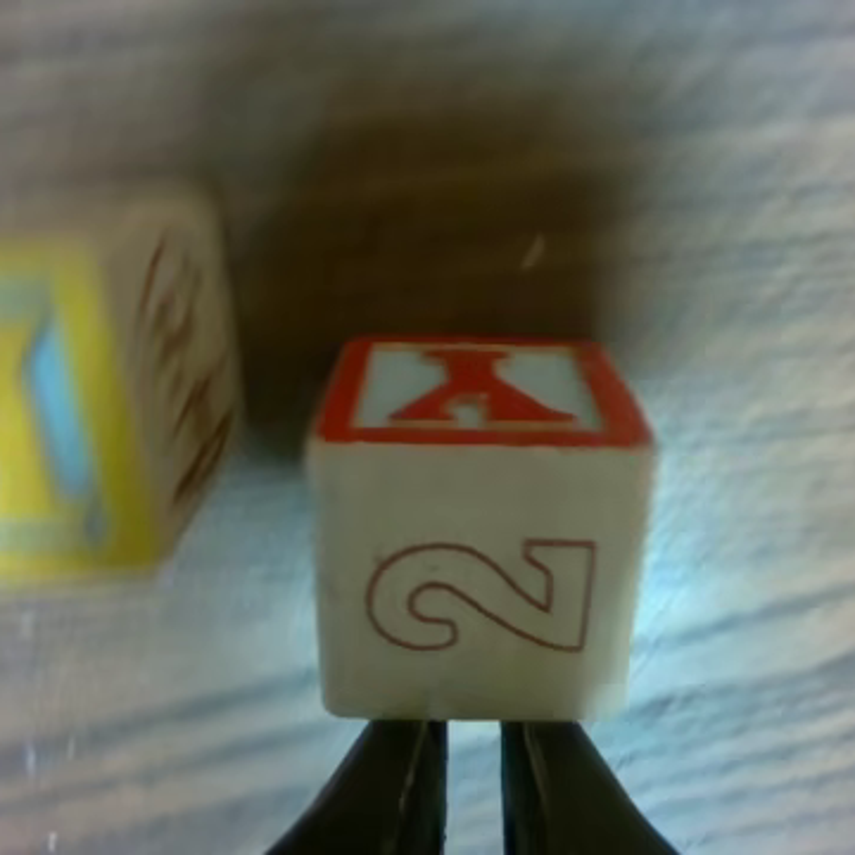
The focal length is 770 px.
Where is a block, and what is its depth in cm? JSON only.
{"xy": [480, 442], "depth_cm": 6.6}
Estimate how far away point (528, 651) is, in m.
0.072
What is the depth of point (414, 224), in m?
0.087
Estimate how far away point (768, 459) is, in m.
0.100
